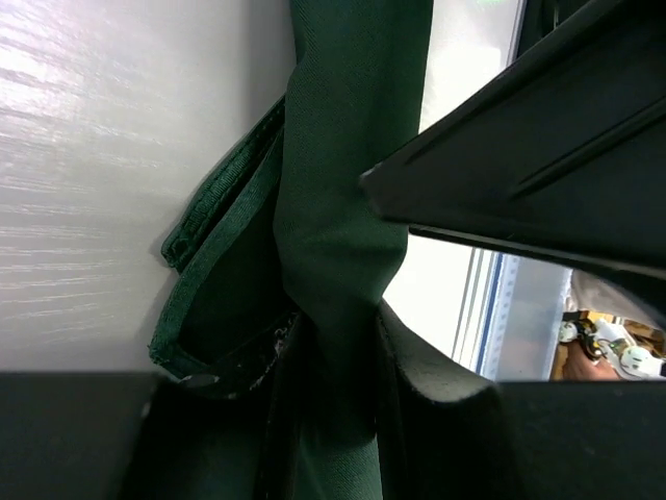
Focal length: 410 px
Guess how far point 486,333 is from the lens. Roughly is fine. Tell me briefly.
Maybe 14 in.
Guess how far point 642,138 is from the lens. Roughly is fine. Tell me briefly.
Maybe 3 in.
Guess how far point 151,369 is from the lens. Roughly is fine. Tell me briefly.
Maybe 4 in.
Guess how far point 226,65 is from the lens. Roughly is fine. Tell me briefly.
Maybe 4 in.
